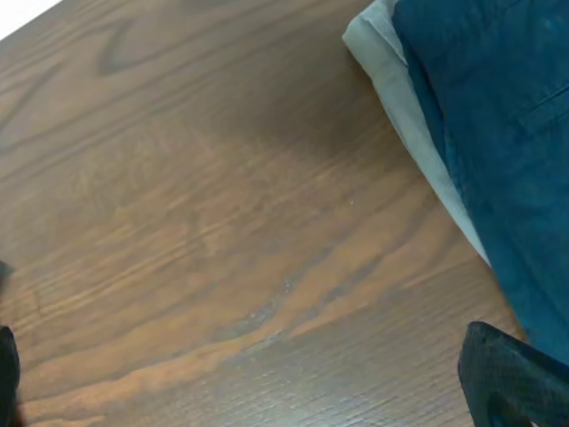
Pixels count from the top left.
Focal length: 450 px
<question>depth check: the point at (317, 168) beyond the point at (42, 162)?</question>
<answer>No.</answer>
<question>does the camera sit more than 53 centimetres from the point at (265, 372)</question>
<answer>No.</answer>
<question>Work out how far the point at (278, 3) is from the camera's viewpoint. (Unit: cm) Round it. Say it as you would aloud.</question>
<answer>Thirty-three centimetres.</answer>
